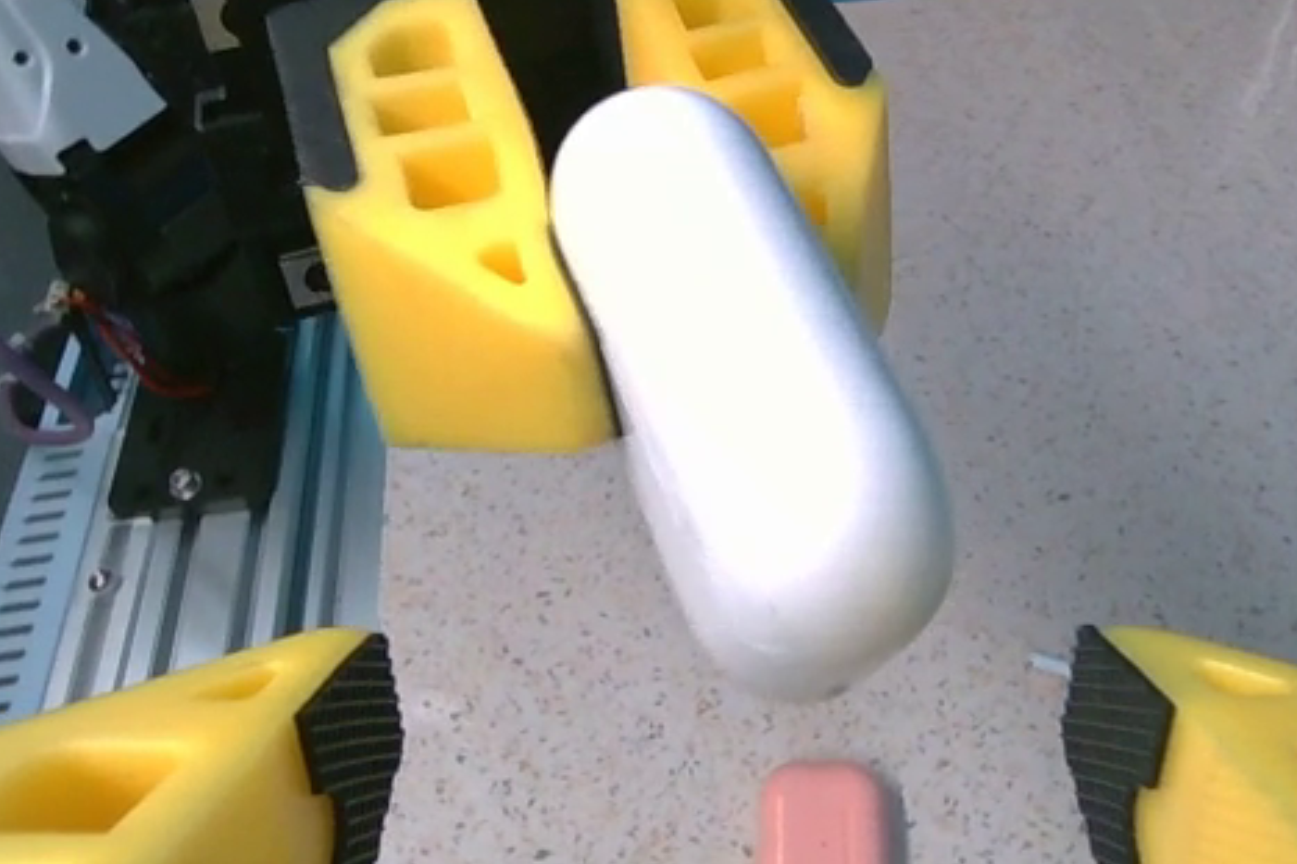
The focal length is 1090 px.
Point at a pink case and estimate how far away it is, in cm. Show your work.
Position in the image: (826, 812)
Endpoints: (759, 848), (887, 848)
Span in the image = 887 - 759 = 128 px
Actual span ≈ 4.3 cm
Depth = focal length · actual span / span in the image = 1090 · 4.3 / 128 = 36.6 cm
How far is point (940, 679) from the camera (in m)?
0.421
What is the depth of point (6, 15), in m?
0.382
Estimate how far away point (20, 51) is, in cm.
39.1
